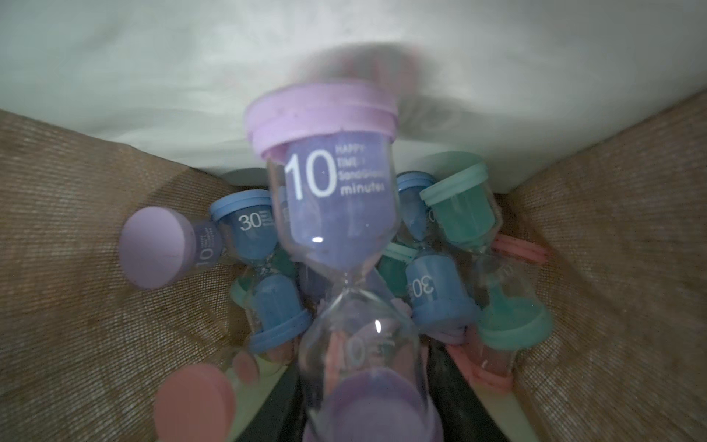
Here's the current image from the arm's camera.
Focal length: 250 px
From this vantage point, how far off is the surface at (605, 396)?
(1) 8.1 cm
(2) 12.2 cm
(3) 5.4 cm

2

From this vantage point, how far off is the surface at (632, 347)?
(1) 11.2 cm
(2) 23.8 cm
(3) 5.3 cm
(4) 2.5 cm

1

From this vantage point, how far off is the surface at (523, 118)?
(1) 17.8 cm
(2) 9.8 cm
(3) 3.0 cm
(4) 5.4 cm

2

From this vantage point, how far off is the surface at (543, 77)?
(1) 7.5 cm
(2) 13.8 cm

1

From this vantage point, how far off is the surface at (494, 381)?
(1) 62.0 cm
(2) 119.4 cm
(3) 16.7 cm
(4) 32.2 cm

3

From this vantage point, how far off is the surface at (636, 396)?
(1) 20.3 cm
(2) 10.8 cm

2

